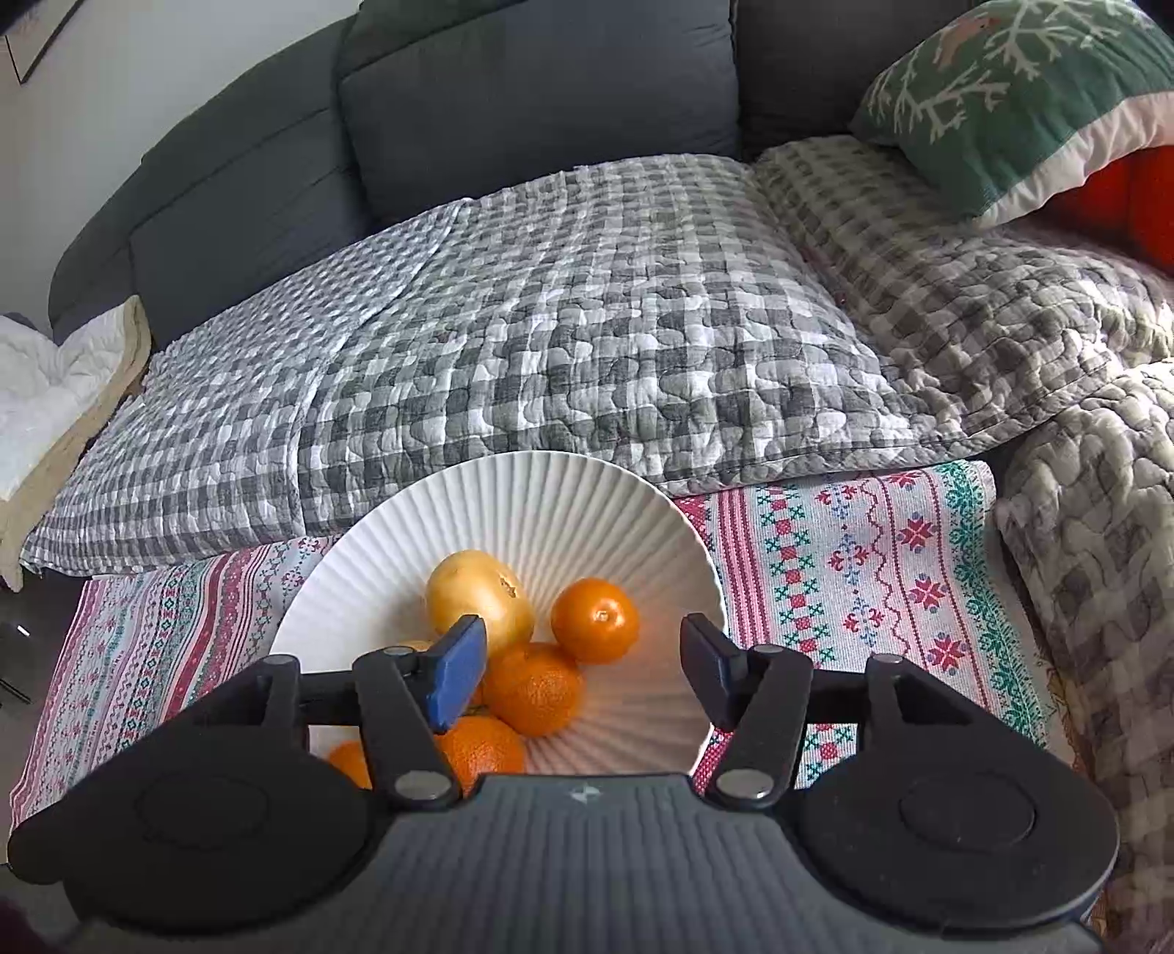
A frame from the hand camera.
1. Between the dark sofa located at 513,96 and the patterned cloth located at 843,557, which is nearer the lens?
The patterned cloth
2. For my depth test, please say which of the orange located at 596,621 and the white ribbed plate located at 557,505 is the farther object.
The white ribbed plate
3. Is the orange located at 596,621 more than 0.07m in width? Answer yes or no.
No
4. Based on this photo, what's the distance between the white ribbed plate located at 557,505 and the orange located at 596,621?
7.3cm
